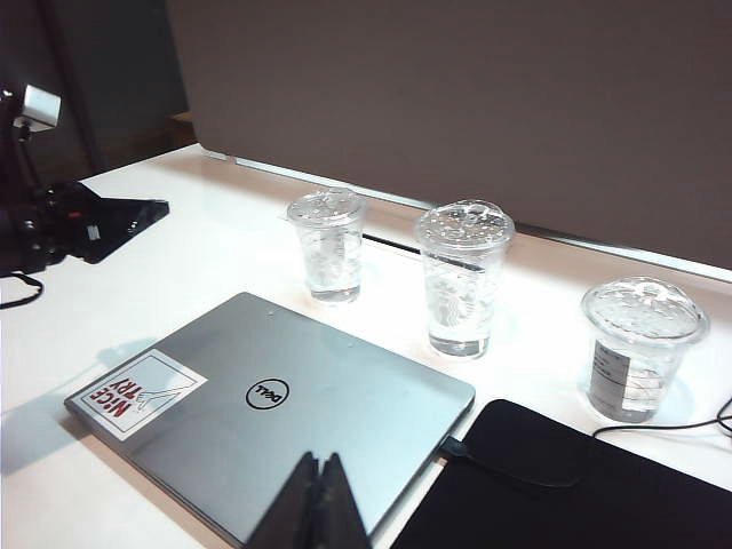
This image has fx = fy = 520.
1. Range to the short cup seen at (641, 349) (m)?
0.41 m
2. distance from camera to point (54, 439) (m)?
0.48 m
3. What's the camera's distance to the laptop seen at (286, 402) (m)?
0.48 m
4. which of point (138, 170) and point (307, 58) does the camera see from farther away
point (138, 170)
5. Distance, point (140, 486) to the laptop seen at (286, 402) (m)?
0.13 m
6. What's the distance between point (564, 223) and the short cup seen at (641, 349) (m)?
0.37 m
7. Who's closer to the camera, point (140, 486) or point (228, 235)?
point (140, 486)
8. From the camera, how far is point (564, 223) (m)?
0.75 m
